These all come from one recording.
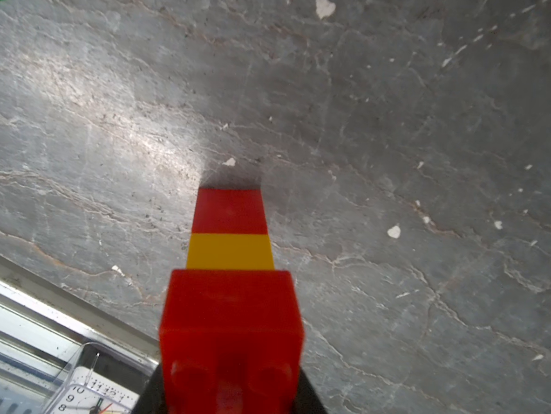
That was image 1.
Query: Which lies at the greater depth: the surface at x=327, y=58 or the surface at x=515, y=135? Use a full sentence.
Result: Given the surface at x=327, y=58 and the surface at x=515, y=135, the farther one from the lens is the surface at x=515, y=135.
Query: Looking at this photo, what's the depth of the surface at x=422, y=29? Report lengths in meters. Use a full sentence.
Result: Along the camera's viewing axis, the surface at x=422, y=29 is 0.136 m out.
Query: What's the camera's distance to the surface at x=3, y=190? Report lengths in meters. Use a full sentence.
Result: The camera sees the surface at x=3, y=190 at a depth of 0.140 m.
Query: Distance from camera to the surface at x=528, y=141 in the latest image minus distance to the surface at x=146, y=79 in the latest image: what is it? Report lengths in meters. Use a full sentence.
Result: The depth of the surface at x=528, y=141 in the latest image minus the depth of the surface at x=146, y=79 in the latest image comes out to 0.040 m.
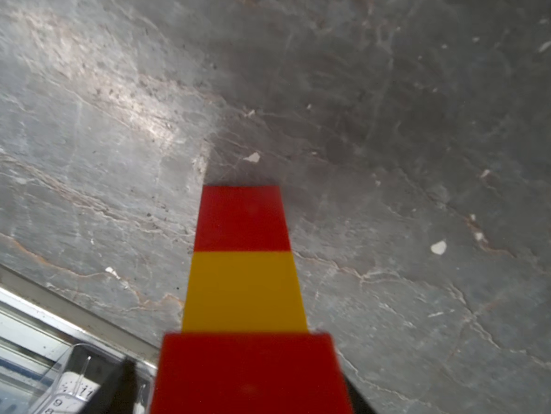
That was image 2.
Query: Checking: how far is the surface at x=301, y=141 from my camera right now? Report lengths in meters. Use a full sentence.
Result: The distance between the lens and the surface at x=301, y=141 is 0.123 m.
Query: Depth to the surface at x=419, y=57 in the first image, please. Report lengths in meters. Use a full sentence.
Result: The distance from the camera to the surface at x=419, y=57 in the first image is 0.141 m.
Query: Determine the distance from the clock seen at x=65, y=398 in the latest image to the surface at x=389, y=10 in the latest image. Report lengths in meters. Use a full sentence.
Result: The actual distance between the clock seen at x=65, y=398 in the latest image and the surface at x=389, y=10 in the latest image is close to 0.233 m.
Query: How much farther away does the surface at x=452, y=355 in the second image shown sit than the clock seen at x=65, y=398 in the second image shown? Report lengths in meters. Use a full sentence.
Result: The front-to-back separation from the clock seen at x=65, y=398 in the second image shown back to the surface at x=452, y=355 in the second image shown is 0.039 m.
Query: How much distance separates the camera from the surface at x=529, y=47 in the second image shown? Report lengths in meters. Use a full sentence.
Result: The z-distance from the camera to the surface at x=529, y=47 in the second image shown is 0.115 m.
